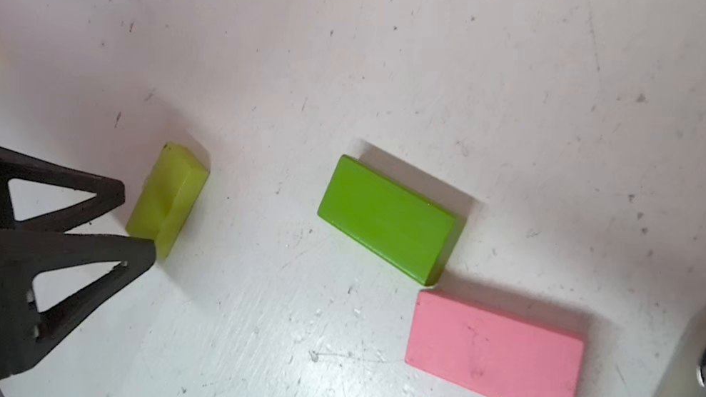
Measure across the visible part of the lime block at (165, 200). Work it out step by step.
Physical size ≈ 3.3 cm
Opposite edges: (143, 190), (191, 213)
Size in the image = √((191 − 143)² + (213 − 190)²) = 53 px
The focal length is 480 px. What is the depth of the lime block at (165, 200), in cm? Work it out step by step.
Distance from the camera = focal length × physical size / size in the image = 480 × 3.3 / 53 = 29.9 cm
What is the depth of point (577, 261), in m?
0.177
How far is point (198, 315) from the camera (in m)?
0.275
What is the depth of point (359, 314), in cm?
22.3
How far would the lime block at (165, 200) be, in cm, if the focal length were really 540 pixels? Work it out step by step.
Distance from the camera = focal length × physical size / size in the image = 540 × 3.3 / 53 = 33.6 cm
